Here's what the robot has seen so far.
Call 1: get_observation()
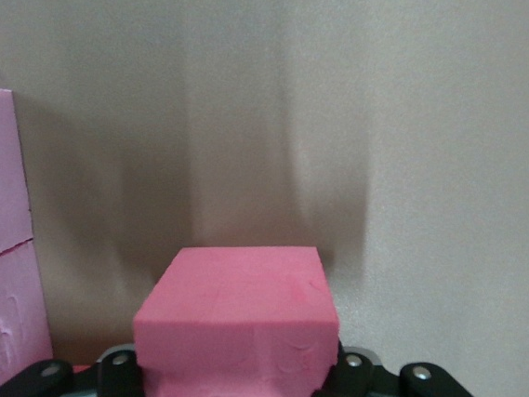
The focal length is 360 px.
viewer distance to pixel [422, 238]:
15.3 centimetres.
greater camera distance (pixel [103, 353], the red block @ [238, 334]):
Pixel [103, 353].
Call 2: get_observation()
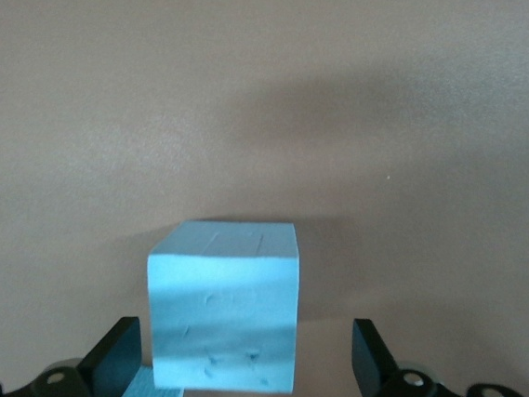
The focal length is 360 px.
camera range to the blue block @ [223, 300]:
14.1 centimetres.
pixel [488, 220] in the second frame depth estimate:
19.2 centimetres.
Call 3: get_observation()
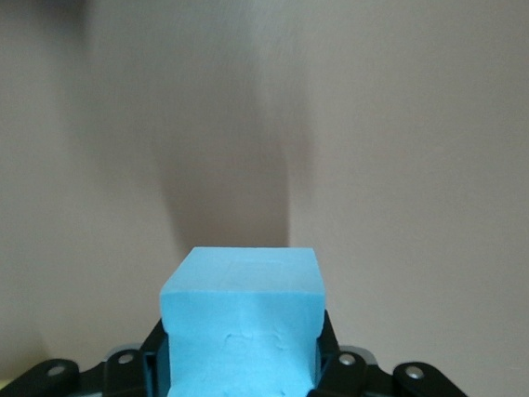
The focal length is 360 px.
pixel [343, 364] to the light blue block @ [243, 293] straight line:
4.1 centimetres.
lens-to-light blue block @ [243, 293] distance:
12.9 centimetres.
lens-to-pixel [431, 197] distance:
22.8 centimetres.
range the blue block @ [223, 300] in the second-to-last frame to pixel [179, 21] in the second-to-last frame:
13.6 centimetres.
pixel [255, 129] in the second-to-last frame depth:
18.7 centimetres.
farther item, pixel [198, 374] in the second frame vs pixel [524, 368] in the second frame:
Pixel [524, 368] in the second frame.
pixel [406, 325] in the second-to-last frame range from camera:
20.4 centimetres.
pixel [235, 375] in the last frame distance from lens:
13.3 centimetres.
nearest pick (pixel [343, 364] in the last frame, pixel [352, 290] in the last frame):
Pixel [343, 364] in the last frame.
